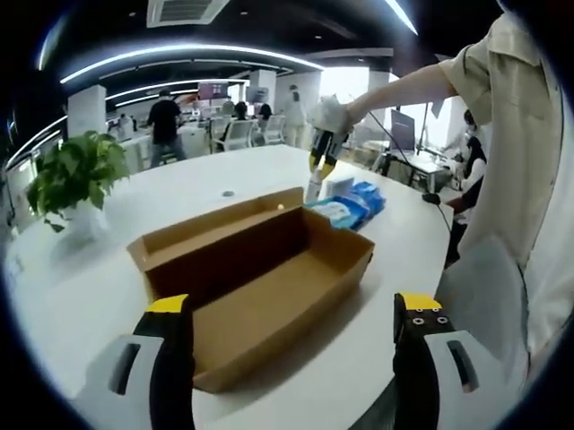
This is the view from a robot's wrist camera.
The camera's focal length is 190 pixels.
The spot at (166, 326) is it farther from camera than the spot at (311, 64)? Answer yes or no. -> No
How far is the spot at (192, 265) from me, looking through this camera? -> Approximately 22.8 centimeters
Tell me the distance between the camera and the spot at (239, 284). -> Approximately 28.6 centimeters
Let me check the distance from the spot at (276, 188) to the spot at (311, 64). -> Approximately 563.8 centimeters
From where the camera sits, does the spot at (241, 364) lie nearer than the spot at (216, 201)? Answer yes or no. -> Yes
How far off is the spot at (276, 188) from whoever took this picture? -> Approximately 63.1 centimeters
